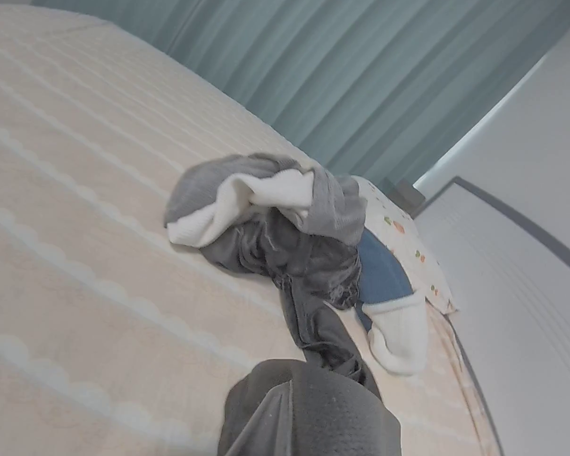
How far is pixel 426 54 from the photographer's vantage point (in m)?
1.136

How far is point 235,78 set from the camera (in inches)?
52.41

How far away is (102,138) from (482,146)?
1.568 metres

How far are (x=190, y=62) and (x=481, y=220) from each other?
1710 mm

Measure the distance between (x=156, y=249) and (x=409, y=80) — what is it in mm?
1577

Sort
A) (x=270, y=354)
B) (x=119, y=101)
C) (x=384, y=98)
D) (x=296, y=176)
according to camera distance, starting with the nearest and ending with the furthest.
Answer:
(x=270, y=354)
(x=296, y=176)
(x=119, y=101)
(x=384, y=98)

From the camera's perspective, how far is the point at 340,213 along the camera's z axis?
30.1cm

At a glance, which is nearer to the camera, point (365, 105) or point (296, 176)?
point (296, 176)

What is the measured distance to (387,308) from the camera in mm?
319

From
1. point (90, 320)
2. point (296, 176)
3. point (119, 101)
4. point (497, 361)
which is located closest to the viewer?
point (90, 320)

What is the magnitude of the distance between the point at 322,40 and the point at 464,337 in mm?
1525

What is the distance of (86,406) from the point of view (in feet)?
0.317

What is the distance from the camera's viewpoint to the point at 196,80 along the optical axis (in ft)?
3.114

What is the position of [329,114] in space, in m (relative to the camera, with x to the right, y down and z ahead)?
(0.254, -0.670, 1.381)

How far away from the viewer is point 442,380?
0.401m

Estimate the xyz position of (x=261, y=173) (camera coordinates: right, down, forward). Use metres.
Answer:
(-0.030, -0.069, 0.308)

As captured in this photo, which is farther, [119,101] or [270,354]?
[119,101]

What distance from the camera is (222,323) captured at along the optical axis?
210mm

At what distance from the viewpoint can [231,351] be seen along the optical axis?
19.2 cm

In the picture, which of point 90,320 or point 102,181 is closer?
point 90,320

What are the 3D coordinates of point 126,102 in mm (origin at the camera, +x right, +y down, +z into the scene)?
(-297, -245, 400)

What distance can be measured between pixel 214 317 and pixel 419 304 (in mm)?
283

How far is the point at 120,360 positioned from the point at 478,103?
1.904 m
